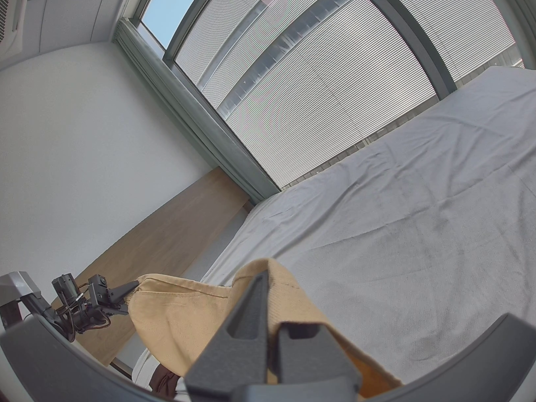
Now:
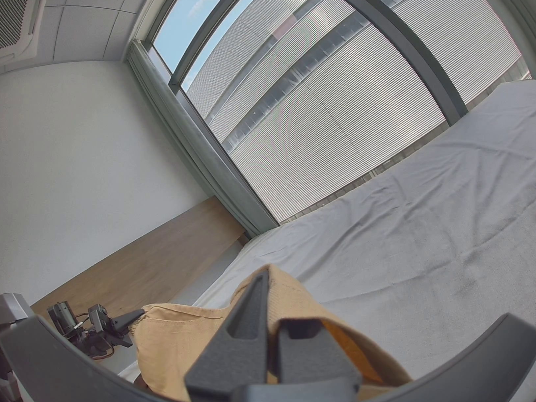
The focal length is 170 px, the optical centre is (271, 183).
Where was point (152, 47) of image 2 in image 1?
[140, 24]
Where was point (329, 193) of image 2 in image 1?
[327, 159]
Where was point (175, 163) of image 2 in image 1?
[177, 138]
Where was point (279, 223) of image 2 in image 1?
[281, 189]
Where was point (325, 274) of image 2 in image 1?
[331, 223]
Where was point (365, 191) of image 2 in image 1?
[361, 156]
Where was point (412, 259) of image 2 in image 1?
[400, 206]
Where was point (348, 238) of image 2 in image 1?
[348, 194]
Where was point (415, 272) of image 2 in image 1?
[403, 215]
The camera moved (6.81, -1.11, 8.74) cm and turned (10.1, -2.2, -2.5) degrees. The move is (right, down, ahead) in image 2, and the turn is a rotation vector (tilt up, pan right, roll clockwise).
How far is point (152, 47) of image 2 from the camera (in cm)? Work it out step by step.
In image 1: (140, 24)
Lens distortion: too large to triangulate
Depth by eye ≈ 142.5 cm
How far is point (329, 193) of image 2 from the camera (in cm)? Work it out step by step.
In image 1: (327, 159)
Lens distortion: small
Corrected for the turn = (327, 159) rotated by (-10.1, 2.2, 2.5) degrees = (334, 192)
Parallax in x = 334 - 329 = 5 px, too small to triangulate
Depth by eye ≈ 108.3 cm
